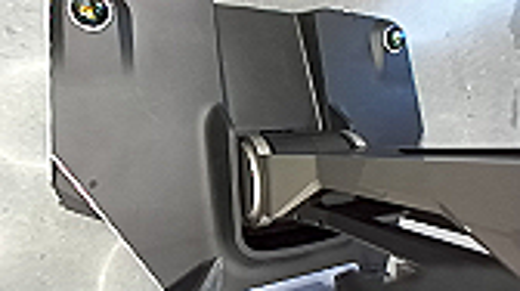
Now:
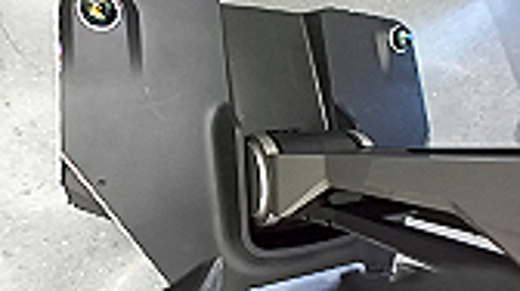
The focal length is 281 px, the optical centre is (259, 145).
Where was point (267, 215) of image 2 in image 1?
[261, 215]
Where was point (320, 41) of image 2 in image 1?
[314, 40]
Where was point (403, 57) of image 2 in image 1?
[397, 57]
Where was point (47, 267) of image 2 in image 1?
[40, 270]
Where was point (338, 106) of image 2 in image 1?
[332, 106]
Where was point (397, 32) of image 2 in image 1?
[391, 32]
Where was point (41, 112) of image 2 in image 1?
[33, 113]
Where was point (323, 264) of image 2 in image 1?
[320, 264]
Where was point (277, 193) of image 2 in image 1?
[270, 193]
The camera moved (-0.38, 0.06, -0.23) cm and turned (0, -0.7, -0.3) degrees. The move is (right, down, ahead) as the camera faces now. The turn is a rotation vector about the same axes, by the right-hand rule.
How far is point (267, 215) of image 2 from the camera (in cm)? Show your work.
In image 1: (261, 215)
Lens distortion: small
Without the rotation = (261, 215) rotated by (0, 0.7, 0.3) degrees = (264, 215)
Shift in x = 264 - 267 = -3 px, too small to triangulate
Depth: about 35.3 cm
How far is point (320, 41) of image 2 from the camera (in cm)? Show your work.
In image 1: (314, 40)
Lens distortion: small
Without the rotation = (314, 40) rotated by (0, 0.7, 0.3) degrees = (318, 40)
Shift in x = 318 - 320 = -2 px, too small to triangulate
Depth: about 52.7 cm
